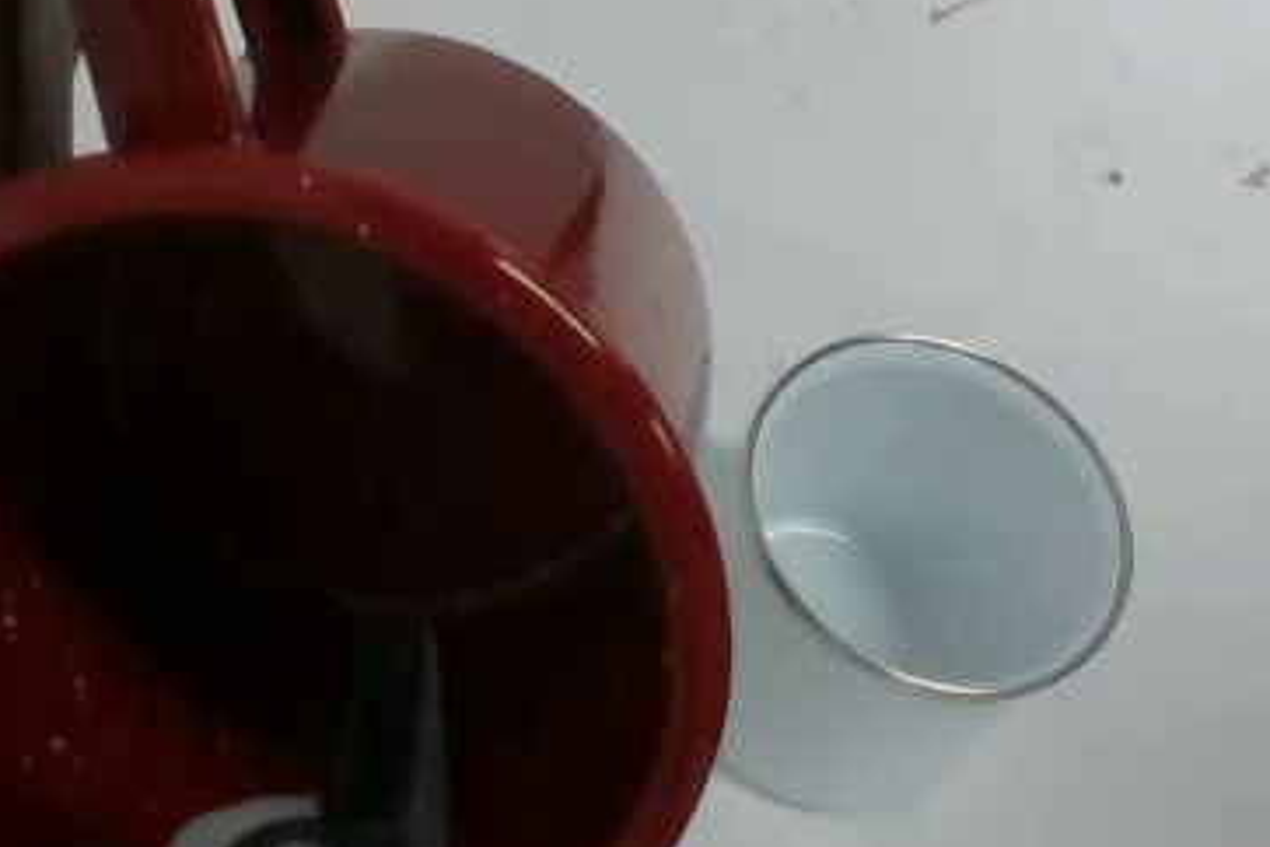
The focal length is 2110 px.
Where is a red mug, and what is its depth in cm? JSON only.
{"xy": [327, 358], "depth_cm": 27.5}
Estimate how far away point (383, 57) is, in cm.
25.2
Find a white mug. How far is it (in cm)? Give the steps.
Pixel: (925, 533)
Edge pixels: (908, 338), (934, 774)
Size in pixels = sqrt((934 - 908)^2 + (774 - 338)^2) = 437 px
Actual size ≈ 9.5 cm
Depth = focal length * actual size / size in pixels = 2110 * 9.5 / 437 = 45.9 cm
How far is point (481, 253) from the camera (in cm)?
19.1
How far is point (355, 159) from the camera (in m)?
0.201
